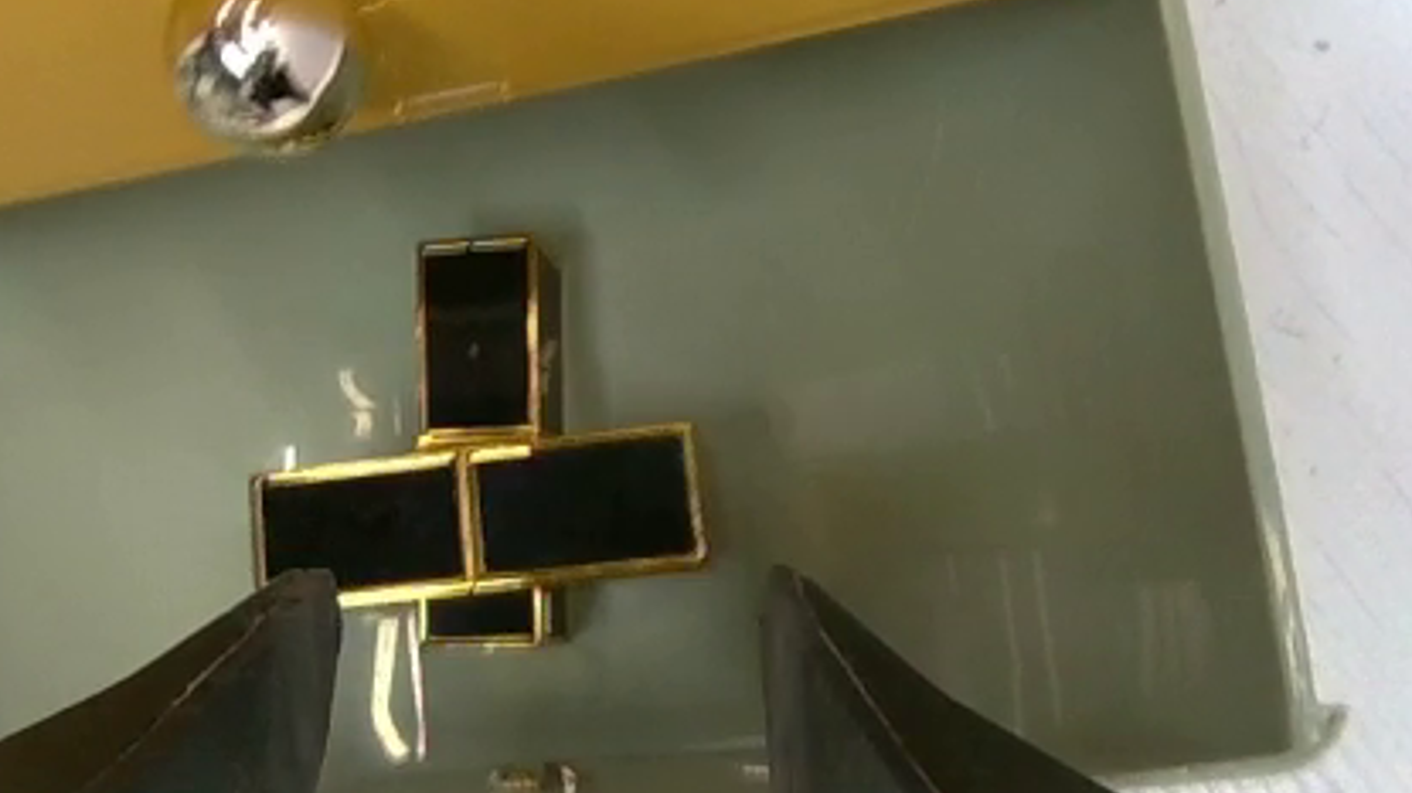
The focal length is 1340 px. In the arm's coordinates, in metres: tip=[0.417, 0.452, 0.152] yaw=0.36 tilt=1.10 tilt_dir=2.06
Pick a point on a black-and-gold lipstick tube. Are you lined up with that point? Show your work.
Black-and-gold lipstick tube: pixel (586, 498)
Going straight down, the gripper lands at: (719, 658)
Gap right in the image: about -0.011 m
Gap up in the image: about 0.021 m
Image right, in the arm's axes = (cos(yaw), sin(yaw)) = (cos(0.36), sin(0.36)) = (0.936, 0.352)
Image up, in the arm's axes = (-sin(yaw), cos(yaw)) = (-0.352, 0.936)
Move = gap right * image right + gap up * image up = -0.011 * (0.936, 0.352) + 0.021 * (-0.352, 0.936) = (-0.018, 0.016) m
New position = tip + move = (0.417, 0.452) + (-0.018, 0.016) = (0.399, 0.468) m
Length of the move = sqrt((-0.018)^2 + 0.016^2) = 0.024 m
Lined up (within 0.02 m)? 0.024 >= 0.02, so no
